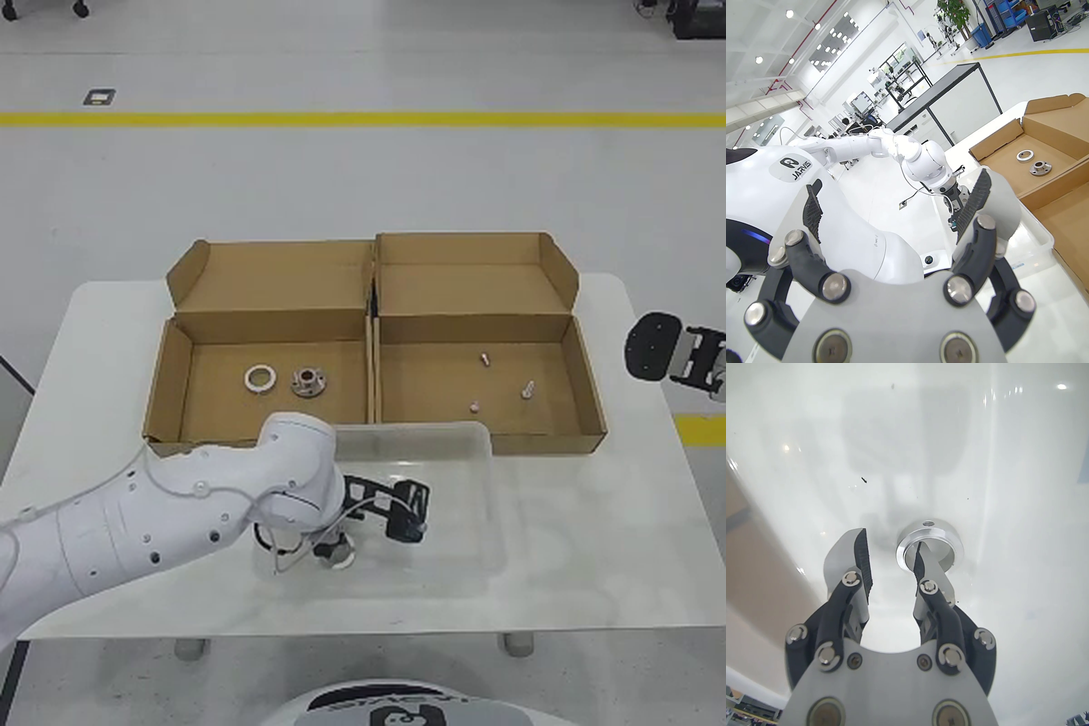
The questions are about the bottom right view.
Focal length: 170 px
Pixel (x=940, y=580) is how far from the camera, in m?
~0.098m.
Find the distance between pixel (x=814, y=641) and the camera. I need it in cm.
~6.4cm.
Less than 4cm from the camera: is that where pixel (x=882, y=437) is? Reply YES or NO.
NO.
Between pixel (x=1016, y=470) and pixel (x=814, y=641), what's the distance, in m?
~0.141m.
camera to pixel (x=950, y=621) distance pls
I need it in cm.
~7.5cm.
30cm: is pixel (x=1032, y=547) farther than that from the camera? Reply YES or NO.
NO.
